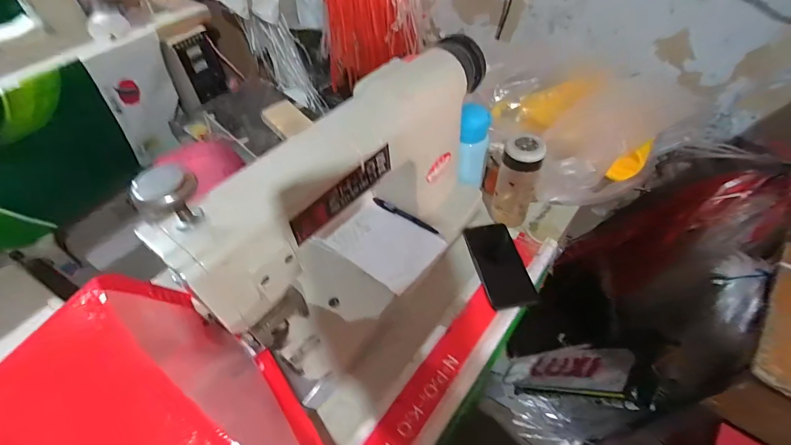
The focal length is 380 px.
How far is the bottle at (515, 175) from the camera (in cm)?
67.1
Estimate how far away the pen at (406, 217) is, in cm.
67.2
